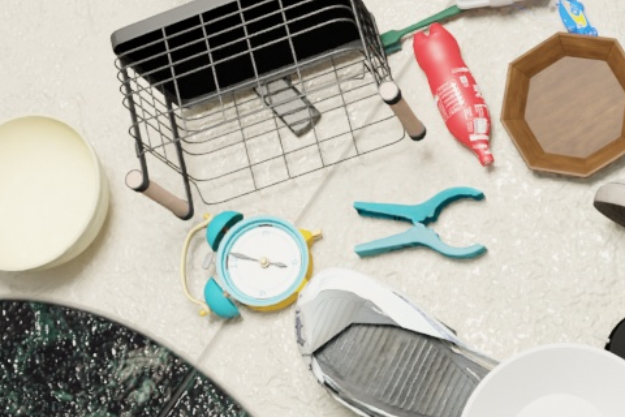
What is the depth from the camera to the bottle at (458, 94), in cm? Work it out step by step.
Edges: (426, 28), (490, 166)
True size across the view ≈ 13.8 cm
Size in pixels = sqrt((490 - 426)^2 + (166 - 28)^2) = 152 px
Focal length ≈ 1190 px
Depth = focal length * true size / size in pixels = 1190 * 13.8 / 152 = 108.0 cm
